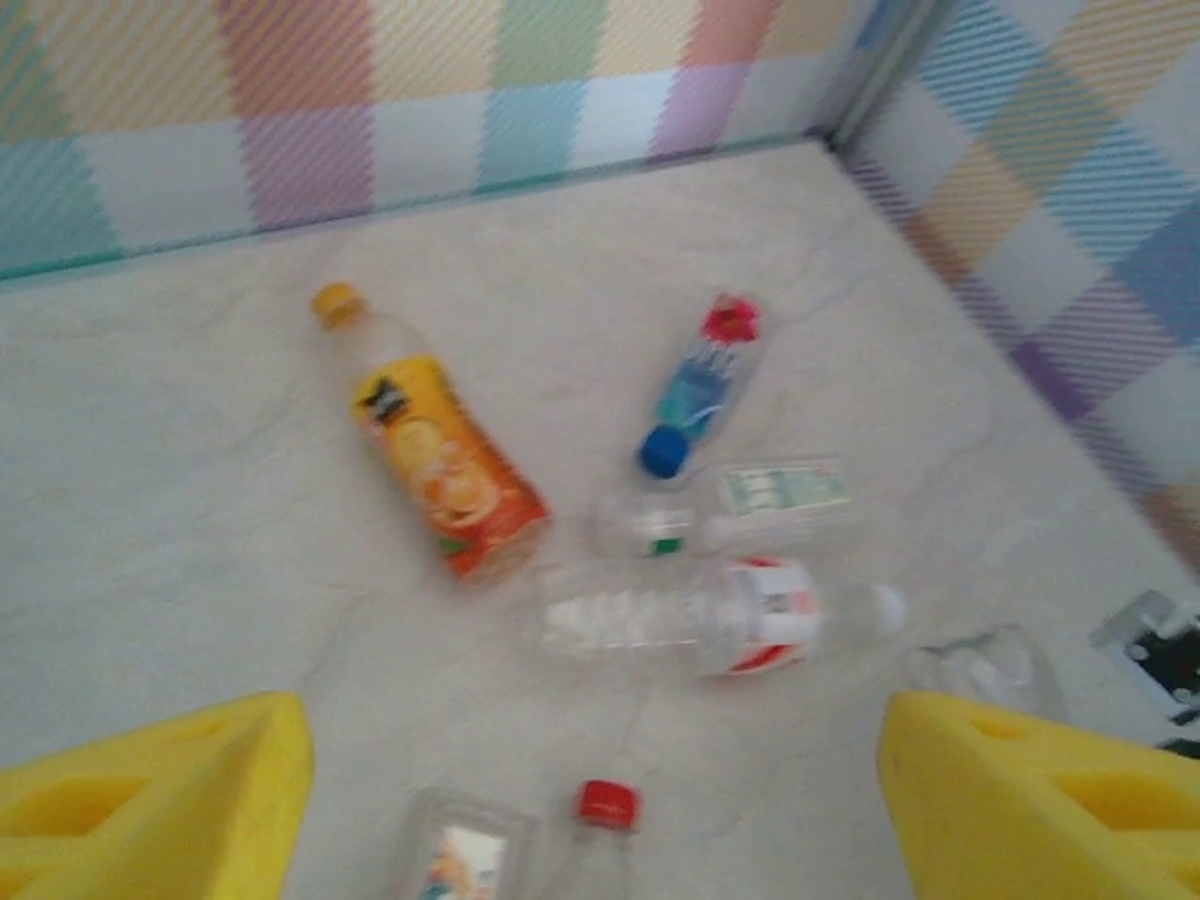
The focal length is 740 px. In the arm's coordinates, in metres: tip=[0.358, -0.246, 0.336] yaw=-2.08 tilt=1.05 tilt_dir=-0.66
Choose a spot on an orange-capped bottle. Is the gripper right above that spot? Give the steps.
Orange-capped bottle: pixel (484, 514)
Where the gripper would land: (434, 870)
Gap right in the picture ≈ 0.009 m
Gap up in the picture ≈ 0.164 m
Picture right, in the arm's axes = (cos(yaw), sin(yaw)) = (cos(-2.08), sin(-2.08)) = (-0.487, -0.873)
Picture up, in the arm's axes = (-sin(yaw), cos(yaw)) = (0.873, -0.487)
Move = gap right × picture right + gap up × picture up = 0.009 × (-0.487, -0.873) + 0.164 × (0.873, -0.487) = (0.139, -0.088) m
Target = tip + move = (0.358, -0.246) + (0.139, -0.088) = (0.497, -0.334) m
Distance to move = √(0.139² + (-0.088)²) = 0.165 m
Lined up (within 0.02 m)? 0.165 ≥ 0.02, so no
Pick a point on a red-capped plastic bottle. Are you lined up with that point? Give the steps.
Red-capped plastic bottle: pixel (593, 870)
Where the gripper would land: (434, 870)
Gap right in the picture ≈ 0.080 m
Gap up in the picture ≈ 0.004 m
Picture right, in the arm's axes = (cos(yaw), sin(yaw)) = (cos(-2.08), sin(-2.08)) = (-0.487, -0.873)
Picture up, in the arm's axes = (-sin(yaw), cos(yaw)) = (0.873, -0.487)
Move = gap right × picture right + gap up × picture up = 0.080 × (-0.487, -0.873) + 0.004 × (0.873, -0.487) = (-0.035, -0.072) m
Target = tip + move = (0.358, -0.246) + (-0.035, -0.072) = (0.323, -0.318) m
Distance to move = √((-0.035)² + (-0.072)²) = 0.080 m
Lined up (within 0.02 m)? 0.080 ≥ 0.02, so no
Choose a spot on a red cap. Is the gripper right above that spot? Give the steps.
Red cap: pixel (610, 805)
Where the gripper would land: (434, 870)
Gap right in the picture ≈ 0.080 m
Gap up in the picture ≈ 0.029 m
Picture right, in the arm's axes = (cos(yaw), sin(yaw)) = (cos(-2.08), sin(-2.08)) = (-0.487, -0.873)
Picture up, in the arm's axes = (-sin(yaw), cos(yaw)) = (0.873, -0.487)
Move = gap right × picture right + gap up × picture up = 0.080 × (-0.487, -0.873) + 0.029 × (0.873, -0.487) = (-0.014, -0.084) m
Target = tip + move = (0.358, -0.246) + (-0.014, -0.084) = (0.344, -0.330) m
Distance to move = √((-0.014)² + (-0.084)²) = 0.085 m
Lined up (within 0.02 m)? 0.085 ≥ 0.02, so no
